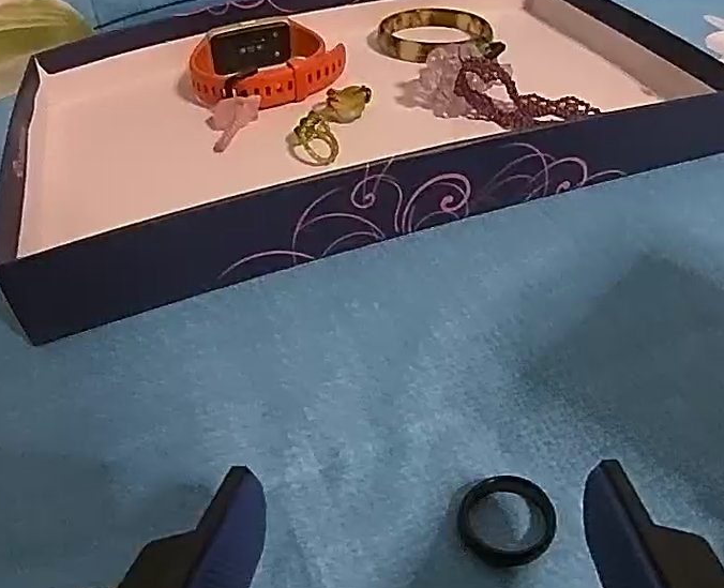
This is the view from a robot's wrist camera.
Estimate depth: point <129, 524>. Answer: About 14.3 centimetres from the camera.
Compute the depth of the dark blue tray at <161, 283> in camera coordinates. Answer: Roughly 19.2 centimetres from the viewpoint.
Identify the one closer to the camera: point <548, 147> or point <280, 426>. Answer: The nearer one is point <280, 426>.
What's the depth to the blue flowered cloth at <373, 367>? Answer: Roughly 17.6 centimetres from the viewpoint.
Let me know the depth of point <448, 402>. Answer: About 16.7 centimetres from the camera.
